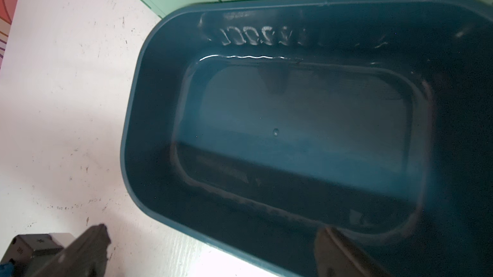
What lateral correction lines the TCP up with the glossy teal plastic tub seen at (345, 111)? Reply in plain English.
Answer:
10.8 centimetres right, roughly.
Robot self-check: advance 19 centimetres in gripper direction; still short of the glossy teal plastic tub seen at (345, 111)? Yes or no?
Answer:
No.
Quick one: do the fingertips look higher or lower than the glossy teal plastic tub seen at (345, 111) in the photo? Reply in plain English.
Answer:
In the photo, the fingertips appear lower than the glossy teal plastic tub seen at (345, 111).
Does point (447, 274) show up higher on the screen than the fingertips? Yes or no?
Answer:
No.
